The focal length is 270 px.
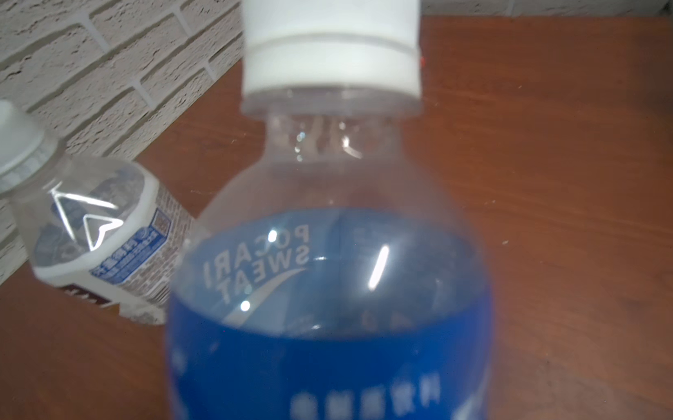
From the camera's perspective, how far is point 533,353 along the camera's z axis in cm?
20.4

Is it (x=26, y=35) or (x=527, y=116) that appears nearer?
(x=527, y=116)

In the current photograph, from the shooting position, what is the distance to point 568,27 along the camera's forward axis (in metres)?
0.416

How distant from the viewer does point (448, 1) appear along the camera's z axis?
54.4 centimetres

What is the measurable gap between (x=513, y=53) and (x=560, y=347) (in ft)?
1.301

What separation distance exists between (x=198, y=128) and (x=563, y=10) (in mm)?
668

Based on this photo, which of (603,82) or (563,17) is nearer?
(603,82)

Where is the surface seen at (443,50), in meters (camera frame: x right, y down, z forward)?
(0.180, -0.251, 0.454)

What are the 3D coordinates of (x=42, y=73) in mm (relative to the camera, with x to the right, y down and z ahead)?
(-397, -173, 386)

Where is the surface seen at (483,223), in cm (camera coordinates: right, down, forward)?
(14.7, 1.3, 27.0)

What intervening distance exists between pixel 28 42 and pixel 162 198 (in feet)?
1.412

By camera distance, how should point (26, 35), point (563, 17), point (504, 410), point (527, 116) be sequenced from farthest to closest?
point (563, 17) > point (26, 35) > point (527, 116) > point (504, 410)

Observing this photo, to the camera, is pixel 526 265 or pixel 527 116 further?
pixel 527 116

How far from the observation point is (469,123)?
1.151 ft

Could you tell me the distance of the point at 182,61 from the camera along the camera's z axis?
53.6 cm

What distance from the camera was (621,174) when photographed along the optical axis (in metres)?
0.267

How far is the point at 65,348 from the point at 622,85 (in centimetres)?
70.7

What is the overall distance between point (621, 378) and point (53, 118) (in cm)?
68.1

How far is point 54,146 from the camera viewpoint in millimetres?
116

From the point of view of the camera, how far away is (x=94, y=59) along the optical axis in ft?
1.406

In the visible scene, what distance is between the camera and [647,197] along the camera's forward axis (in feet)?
0.815

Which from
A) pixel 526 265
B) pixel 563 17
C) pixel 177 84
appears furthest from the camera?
pixel 177 84

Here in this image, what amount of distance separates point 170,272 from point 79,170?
59mm
